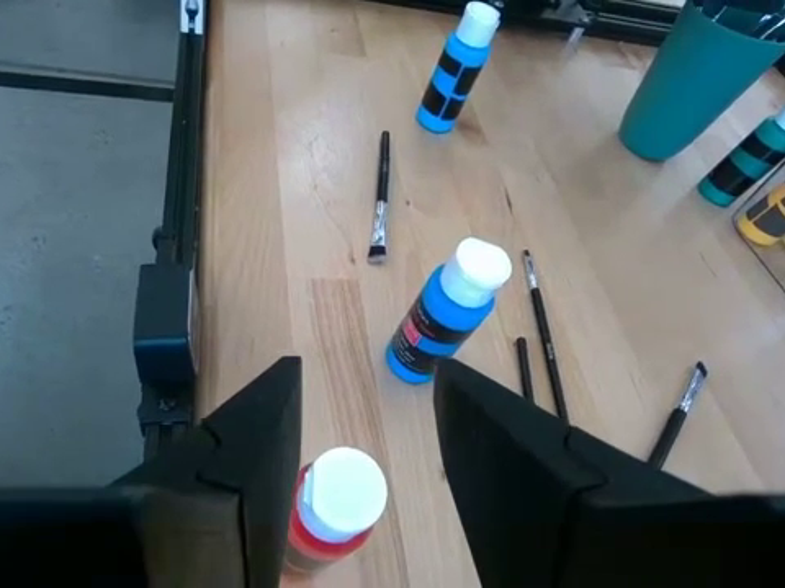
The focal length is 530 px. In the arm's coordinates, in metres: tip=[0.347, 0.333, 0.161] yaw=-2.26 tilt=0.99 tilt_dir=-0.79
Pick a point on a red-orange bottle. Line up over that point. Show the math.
Red-orange bottle: pixel (334, 500)
Going straight down, the gripper lands at: (320, 482)
Error right in the image ≈ 0.005 m
Error up in the image ≈ -0.005 m
Image right, in the arm's axes = (cos(yaw), sin(yaw)) = (cos(-2.26), sin(-2.26)) = (-0.636, -0.772)
Image up, in the arm's axes = (-sin(yaw), cos(yaw)) = (0.772, -0.636)
Move = error right × image right + error up × image up = 0.005 × (-0.636, -0.772) + (-0.005) × (0.772, -0.636) = (-0.007, -0.001) m
Target = tip + move = (0.347, 0.333) + (-0.007, -0.001) = (0.340, 0.332) m
Length of the move = √((-0.007)² + (-0.001)²) = 0.007 m
Already lined up (within 0.02 m)? 0.007 < 0.02, so yes
